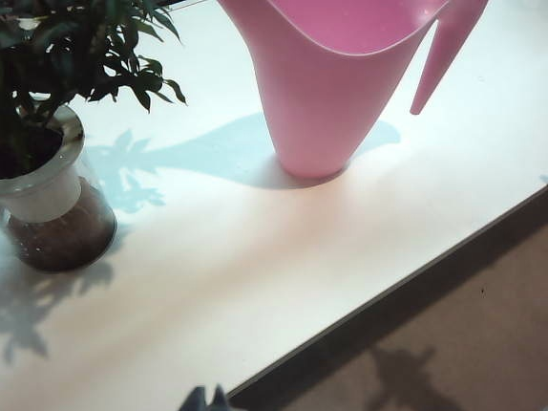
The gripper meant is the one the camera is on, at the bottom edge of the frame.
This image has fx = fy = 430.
Which side would I find the potted plant at 28,123 on relative to my fingers, left or right?
Left

Tell me the along-axis distance from the gripper's tips to the watering can at 328,97. Measure in millimetres. Roughly is fine. Don't use digits.
Three hundred twenty-two millimetres

The potted plant at 28,123: still ahead of the fingertips after they advance 200 millimetres in the direction they face? (Y/N)
Y

Identify whether the watering can at 328,97 is left or right of the gripper in the image.
Right

